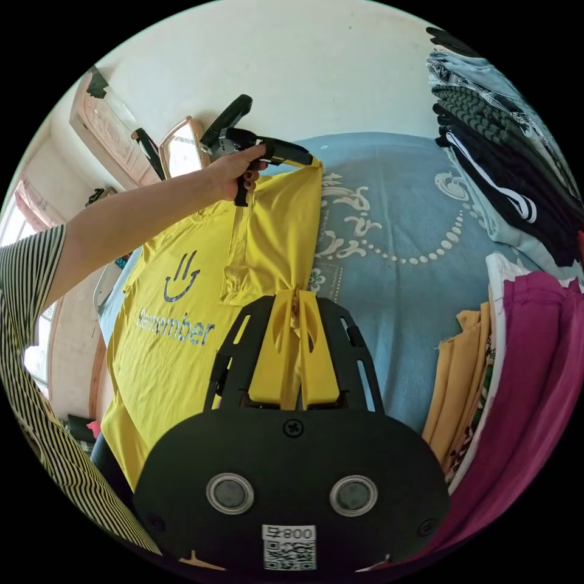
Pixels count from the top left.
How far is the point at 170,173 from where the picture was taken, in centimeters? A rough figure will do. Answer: roughly 65 centimeters
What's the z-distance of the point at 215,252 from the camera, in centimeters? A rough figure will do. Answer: roughly 31 centimeters
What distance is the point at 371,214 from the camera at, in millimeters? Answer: roughly 229 millimeters
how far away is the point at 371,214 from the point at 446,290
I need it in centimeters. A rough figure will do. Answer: roughly 15 centimeters
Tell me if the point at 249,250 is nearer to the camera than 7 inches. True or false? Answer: false
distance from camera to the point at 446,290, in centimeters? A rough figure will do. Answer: roughly 15 centimeters
